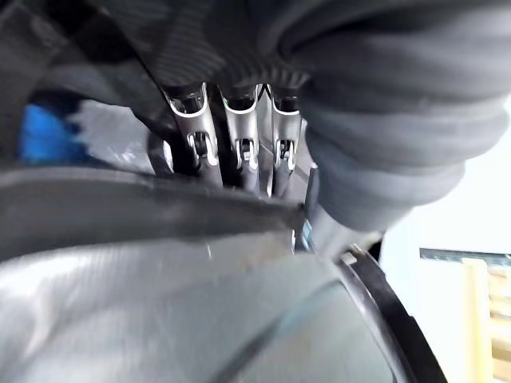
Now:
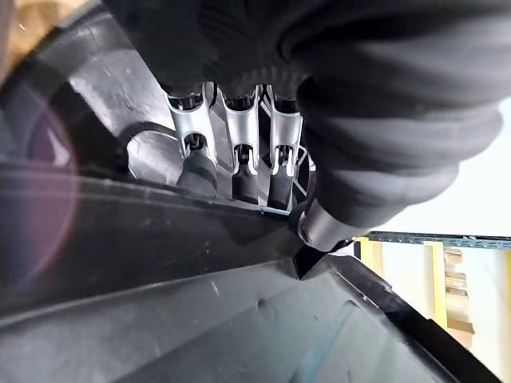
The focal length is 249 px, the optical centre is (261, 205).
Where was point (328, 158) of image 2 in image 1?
on the gripper
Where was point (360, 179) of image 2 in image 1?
on the gripper
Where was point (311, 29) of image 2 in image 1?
on the gripper
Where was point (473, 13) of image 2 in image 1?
on the gripper
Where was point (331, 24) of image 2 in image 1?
on the gripper
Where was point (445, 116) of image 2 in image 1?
on the gripper
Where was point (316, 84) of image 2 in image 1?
on the gripper
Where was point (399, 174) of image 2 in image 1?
on the gripper
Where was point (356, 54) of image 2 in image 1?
on the gripper
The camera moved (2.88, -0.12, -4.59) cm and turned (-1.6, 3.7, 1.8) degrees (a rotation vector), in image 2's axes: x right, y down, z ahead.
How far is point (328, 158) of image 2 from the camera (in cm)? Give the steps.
Match in image 1: it moves with the camera, so can't triangulate
Depth ≈ 6.9 cm
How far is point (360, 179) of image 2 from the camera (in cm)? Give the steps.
Match in image 1: it moves with the camera, so can't triangulate
Depth ≈ 6.7 cm
